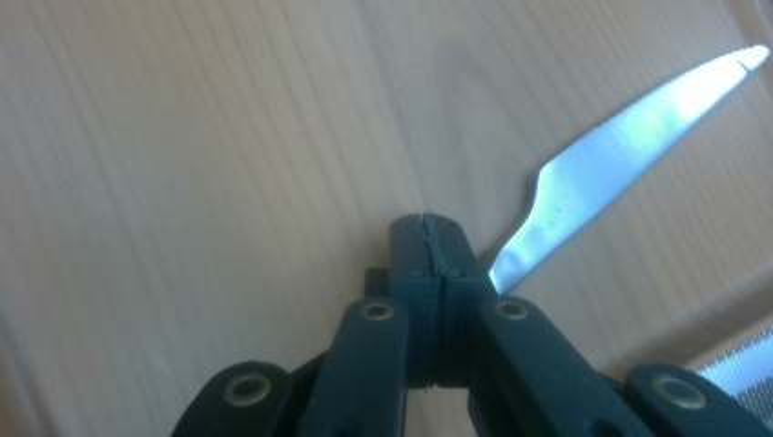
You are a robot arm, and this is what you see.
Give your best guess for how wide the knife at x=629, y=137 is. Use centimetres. About 2.1 cm.
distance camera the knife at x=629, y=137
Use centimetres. About 13.0 cm.
